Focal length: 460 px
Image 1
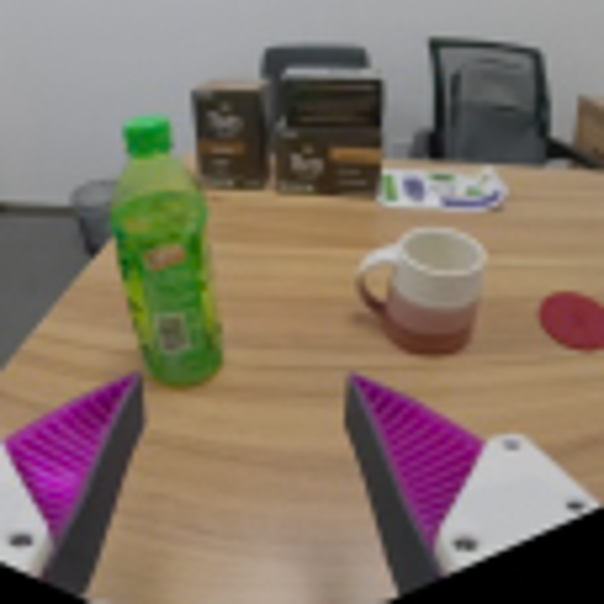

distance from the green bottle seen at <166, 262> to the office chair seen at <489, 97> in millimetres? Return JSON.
{"answer_mm": 1234}
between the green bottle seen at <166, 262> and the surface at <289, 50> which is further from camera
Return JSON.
{"answer": "surface at <289, 50>"}
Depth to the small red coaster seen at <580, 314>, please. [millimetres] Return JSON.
{"answer_mm": 398}
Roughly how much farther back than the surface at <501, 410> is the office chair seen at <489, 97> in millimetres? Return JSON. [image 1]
{"answer_mm": 851}
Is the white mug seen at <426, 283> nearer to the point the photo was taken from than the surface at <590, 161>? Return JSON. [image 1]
{"answer": true}
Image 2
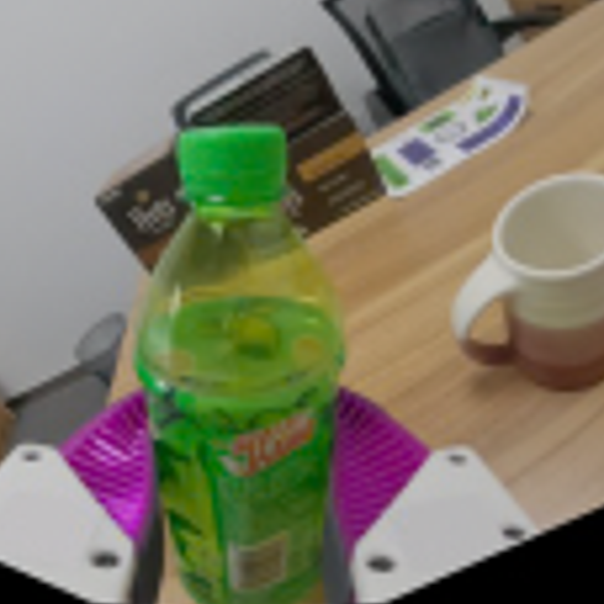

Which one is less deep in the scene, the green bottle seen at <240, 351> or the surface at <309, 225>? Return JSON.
{"answer": "green bottle seen at <240, 351>"}
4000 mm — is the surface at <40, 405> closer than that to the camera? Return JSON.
{"answer": true}
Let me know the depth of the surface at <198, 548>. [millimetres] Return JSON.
{"answer_mm": 125}
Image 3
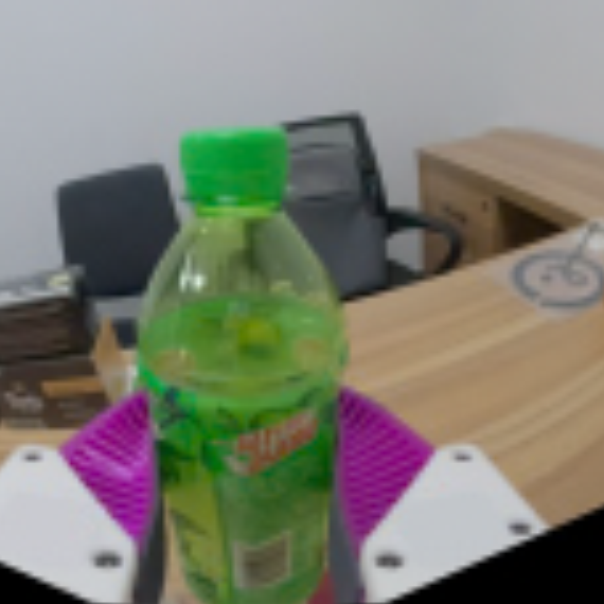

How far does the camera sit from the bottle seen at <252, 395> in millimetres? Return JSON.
{"answer_mm": 97}
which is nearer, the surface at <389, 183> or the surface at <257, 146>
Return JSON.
{"answer": "surface at <257, 146>"}
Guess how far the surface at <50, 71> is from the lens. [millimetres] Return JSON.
{"answer_mm": 1274}
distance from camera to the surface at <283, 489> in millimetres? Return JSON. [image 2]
{"answer_mm": 112}
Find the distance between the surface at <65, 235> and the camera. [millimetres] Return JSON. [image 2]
{"answer_mm": 1693}
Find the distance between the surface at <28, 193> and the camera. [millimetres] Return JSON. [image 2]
{"answer_mm": 1567}
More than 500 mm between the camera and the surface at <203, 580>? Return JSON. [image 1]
{"answer": false}
